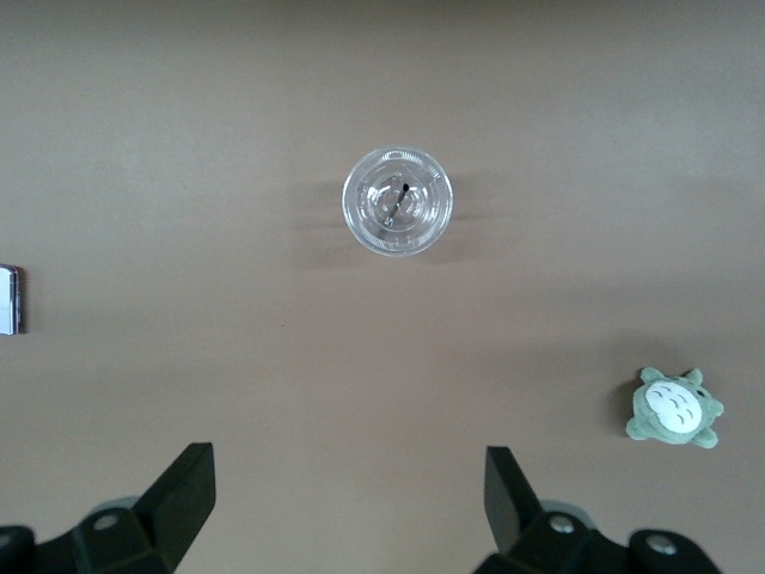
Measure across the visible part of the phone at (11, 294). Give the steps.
True size ~ 8.5 cm
Edges: (11, 266), (11, 334)
Apparent size = 334 - 266 = 68 px
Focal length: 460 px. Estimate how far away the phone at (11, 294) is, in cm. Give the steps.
Depth = focal length * true size / apparent size = 460 * 8.5 / 68 = 57.5 cm
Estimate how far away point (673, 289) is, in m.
0.570
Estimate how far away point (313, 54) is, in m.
0.531
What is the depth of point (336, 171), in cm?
55.2
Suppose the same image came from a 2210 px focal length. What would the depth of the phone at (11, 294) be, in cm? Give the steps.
Depth = focal length * true size / apparent size = 2210 * 8.5 / 68 = 276.2 cm
